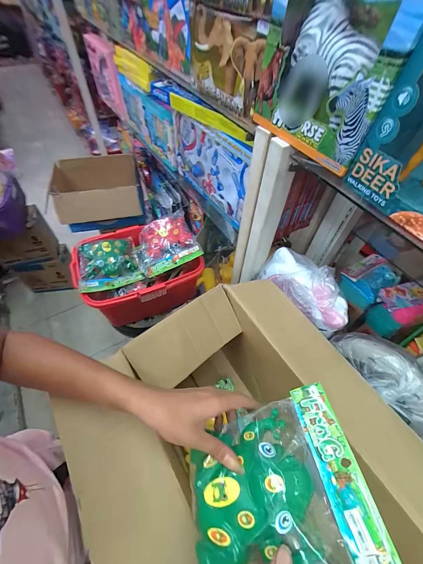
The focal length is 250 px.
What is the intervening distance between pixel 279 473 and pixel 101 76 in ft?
5.634

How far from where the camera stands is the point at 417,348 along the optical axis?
0.897 m

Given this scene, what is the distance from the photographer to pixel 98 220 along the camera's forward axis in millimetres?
1264

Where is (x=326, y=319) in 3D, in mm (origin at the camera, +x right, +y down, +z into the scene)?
(271, 89, 586)

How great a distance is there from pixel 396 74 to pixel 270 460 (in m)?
0.489

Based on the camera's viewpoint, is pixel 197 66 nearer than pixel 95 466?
No

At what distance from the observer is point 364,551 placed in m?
0.247

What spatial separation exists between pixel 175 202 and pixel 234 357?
0.804m

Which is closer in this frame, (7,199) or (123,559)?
(123,559)

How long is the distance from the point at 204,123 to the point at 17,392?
4.971 ft

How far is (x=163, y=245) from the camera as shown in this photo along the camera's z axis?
2.655 feet

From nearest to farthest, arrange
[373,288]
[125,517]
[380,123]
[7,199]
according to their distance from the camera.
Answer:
[380,123] → [125,517] → [373,288] → [7,199]

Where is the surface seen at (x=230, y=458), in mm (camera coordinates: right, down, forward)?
(23, 222, 312)

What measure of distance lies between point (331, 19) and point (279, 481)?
61.2 cm

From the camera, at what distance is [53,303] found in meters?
1.652

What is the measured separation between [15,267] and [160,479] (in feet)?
5.130

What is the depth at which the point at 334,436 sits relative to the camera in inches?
12.43

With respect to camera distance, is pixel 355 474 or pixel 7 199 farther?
pixel 7 199

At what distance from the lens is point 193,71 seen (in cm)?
62.6

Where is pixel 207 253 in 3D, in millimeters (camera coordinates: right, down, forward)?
(-20, -141, 1246)

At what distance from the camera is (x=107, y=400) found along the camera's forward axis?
34.4 cm

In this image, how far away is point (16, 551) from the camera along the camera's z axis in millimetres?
237

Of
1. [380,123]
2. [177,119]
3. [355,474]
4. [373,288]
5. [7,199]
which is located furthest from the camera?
[7,199]
